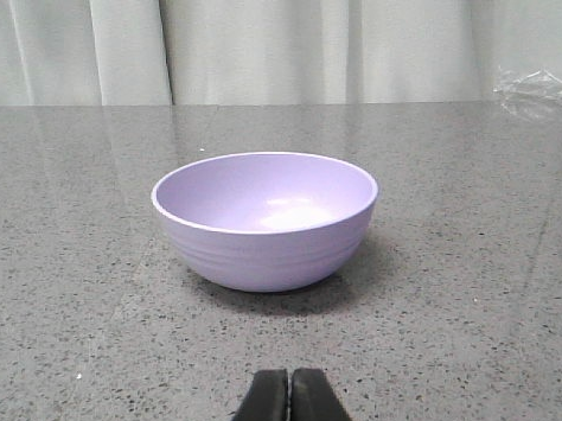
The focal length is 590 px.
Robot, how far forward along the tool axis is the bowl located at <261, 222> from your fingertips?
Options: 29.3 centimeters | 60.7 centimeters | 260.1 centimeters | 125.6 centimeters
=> 29.3 centimeters
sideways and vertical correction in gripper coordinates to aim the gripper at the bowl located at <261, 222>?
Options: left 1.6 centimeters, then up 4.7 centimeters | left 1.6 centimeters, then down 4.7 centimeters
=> left 1.6 centimeters, then down 4.7 centimeters
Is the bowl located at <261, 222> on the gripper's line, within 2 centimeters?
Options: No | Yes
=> No
